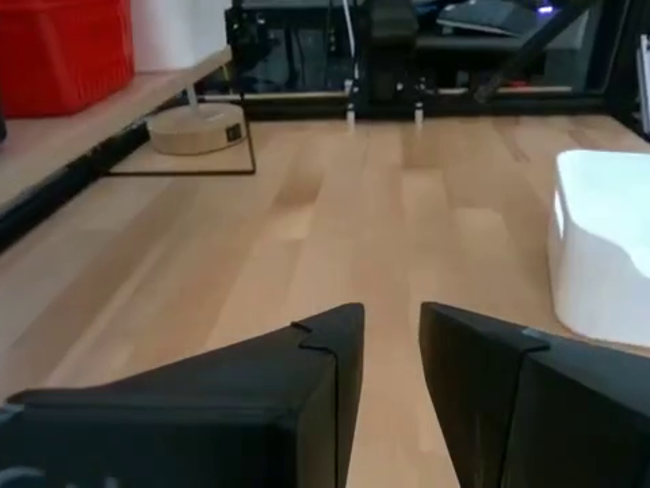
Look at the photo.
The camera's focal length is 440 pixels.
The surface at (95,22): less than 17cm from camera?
no
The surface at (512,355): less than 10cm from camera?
yes
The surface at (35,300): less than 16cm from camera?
no
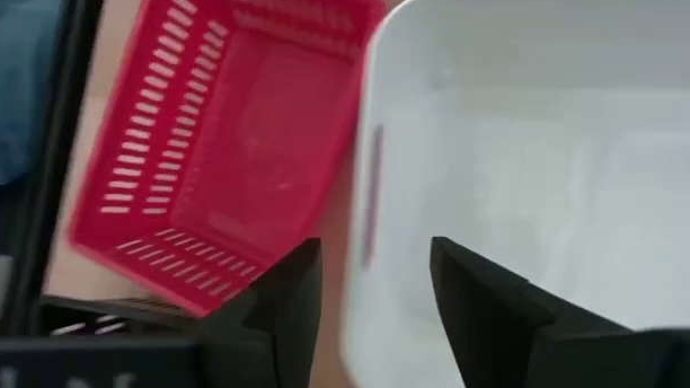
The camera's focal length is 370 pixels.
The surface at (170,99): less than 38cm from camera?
yes
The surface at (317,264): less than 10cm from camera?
yes
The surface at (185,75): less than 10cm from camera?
no
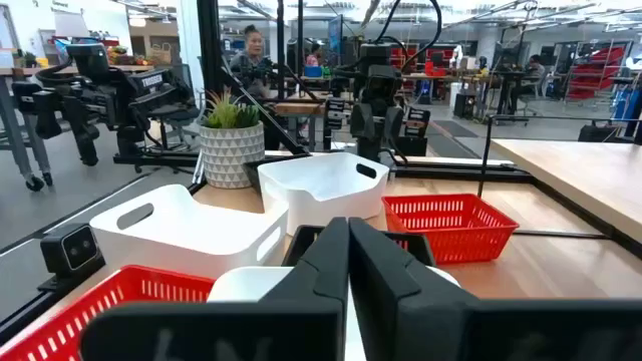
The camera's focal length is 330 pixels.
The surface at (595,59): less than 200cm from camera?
no
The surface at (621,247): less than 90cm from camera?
yes
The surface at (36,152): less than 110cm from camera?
no
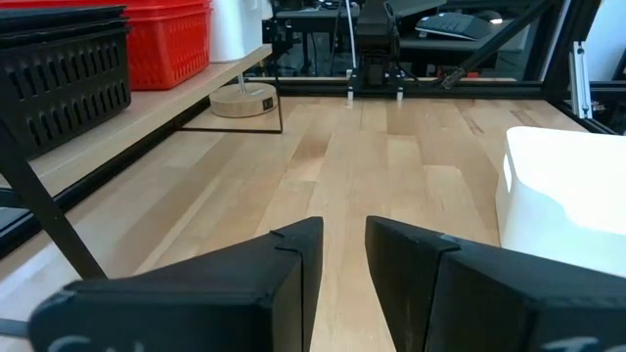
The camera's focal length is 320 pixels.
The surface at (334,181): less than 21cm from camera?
no
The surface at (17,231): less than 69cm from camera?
yes
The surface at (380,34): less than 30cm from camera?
no
